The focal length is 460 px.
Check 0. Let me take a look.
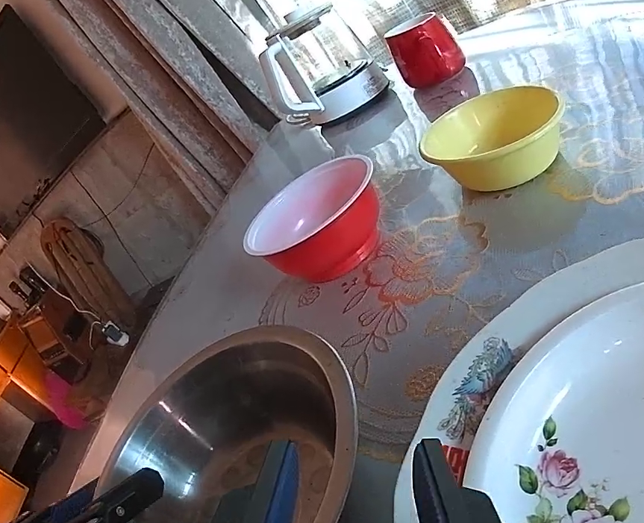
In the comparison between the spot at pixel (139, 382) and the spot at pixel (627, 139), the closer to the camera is the spot at pixel (627, 139).
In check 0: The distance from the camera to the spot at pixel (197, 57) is 994 mm.
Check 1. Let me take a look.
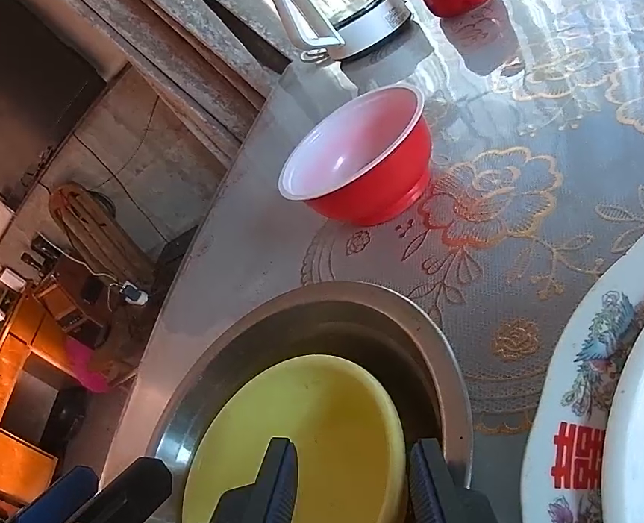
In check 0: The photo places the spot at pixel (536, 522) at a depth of 122 mm.
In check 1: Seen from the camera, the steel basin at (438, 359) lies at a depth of 143 mm.
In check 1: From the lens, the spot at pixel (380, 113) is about 329 mm away.
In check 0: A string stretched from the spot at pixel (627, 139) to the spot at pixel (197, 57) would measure 970 mm.
